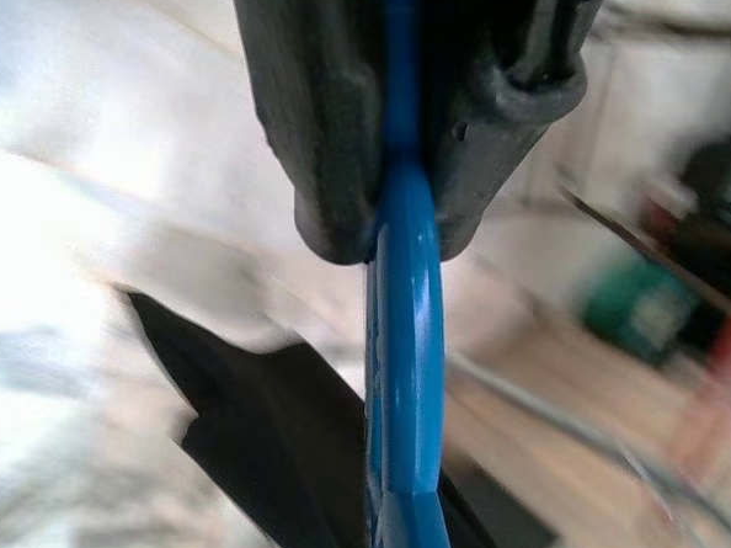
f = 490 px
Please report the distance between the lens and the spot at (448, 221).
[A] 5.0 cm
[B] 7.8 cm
B
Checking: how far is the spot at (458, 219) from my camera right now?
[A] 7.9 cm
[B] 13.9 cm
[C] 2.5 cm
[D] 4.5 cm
A
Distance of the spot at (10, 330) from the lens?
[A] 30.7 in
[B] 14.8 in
A
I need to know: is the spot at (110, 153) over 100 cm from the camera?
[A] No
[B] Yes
A
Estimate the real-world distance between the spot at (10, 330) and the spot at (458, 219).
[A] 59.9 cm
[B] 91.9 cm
B
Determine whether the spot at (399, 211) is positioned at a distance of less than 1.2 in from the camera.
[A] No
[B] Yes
A
